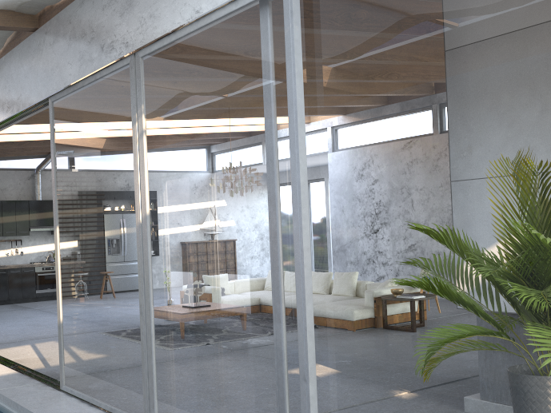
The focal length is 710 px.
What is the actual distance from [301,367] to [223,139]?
1.42m

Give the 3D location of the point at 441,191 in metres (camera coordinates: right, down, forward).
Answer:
(0.70, -0.06, 3.02)

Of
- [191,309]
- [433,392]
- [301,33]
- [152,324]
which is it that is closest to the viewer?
[433,392]

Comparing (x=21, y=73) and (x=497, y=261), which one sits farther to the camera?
(x=21, y=73)

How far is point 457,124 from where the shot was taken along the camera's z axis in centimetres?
294

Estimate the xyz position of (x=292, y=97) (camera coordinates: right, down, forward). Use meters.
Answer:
(0.09, -0.56, 3.66)

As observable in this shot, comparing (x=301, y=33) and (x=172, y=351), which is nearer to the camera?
(x=301, y=33)

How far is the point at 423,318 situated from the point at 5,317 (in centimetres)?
1130

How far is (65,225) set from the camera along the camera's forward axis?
6.33 meters

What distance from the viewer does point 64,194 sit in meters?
6.33

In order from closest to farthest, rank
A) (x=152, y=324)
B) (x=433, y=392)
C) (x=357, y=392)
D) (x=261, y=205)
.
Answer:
(x=433, y=392) < (x=357, y=392) < (x=261, y=205) < (x=152, y=324)

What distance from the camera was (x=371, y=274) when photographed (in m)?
3.35

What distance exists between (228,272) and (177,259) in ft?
2.04

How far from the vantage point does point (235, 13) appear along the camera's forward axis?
13.4 feet

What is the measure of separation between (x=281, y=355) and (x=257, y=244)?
62 centimetres

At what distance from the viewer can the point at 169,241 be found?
4768 millimetres

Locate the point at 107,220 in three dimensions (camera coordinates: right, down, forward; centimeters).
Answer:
(-133, 11, 558)

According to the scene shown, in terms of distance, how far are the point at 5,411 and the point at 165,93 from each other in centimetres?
324

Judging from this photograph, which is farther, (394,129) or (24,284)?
(24,284)

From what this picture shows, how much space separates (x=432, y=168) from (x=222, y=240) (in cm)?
158

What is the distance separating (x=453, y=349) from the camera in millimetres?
2976

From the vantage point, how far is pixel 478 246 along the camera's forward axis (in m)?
2.87

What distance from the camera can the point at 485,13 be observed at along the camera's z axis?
2828mm
